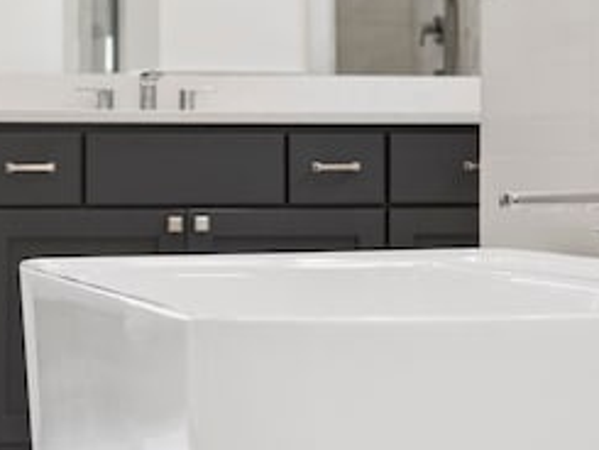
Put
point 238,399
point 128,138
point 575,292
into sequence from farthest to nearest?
point 128,138
point 575,292
point 238,399

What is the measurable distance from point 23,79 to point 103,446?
252cm

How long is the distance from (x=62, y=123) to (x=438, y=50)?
118 cm

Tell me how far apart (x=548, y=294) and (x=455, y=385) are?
0.67m

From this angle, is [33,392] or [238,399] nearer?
[238,399]

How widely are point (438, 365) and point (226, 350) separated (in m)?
0.19

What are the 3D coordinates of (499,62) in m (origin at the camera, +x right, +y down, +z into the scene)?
(0.32, -0.26, 3.14)

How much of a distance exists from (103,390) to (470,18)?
115 inches

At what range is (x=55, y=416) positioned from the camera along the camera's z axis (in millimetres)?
2453

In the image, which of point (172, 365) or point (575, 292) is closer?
point (172, 365)

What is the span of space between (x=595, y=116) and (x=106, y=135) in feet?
5.19

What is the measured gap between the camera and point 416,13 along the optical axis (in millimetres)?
4926

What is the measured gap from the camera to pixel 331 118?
13.9 feet

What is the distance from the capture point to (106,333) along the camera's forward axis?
2040 mm

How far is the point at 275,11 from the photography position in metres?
4.80

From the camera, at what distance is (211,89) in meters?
4.64

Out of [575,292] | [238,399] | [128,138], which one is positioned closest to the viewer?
[238,399]

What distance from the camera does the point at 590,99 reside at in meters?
2.82

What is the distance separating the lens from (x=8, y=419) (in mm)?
4078

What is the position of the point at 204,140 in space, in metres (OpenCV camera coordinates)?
(-0.21, -0.18, 4.18)

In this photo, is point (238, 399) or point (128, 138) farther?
point (128, 138)

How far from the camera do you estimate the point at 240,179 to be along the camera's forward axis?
4.20 meters

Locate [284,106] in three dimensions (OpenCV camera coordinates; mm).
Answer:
(-35, -285, 4681)
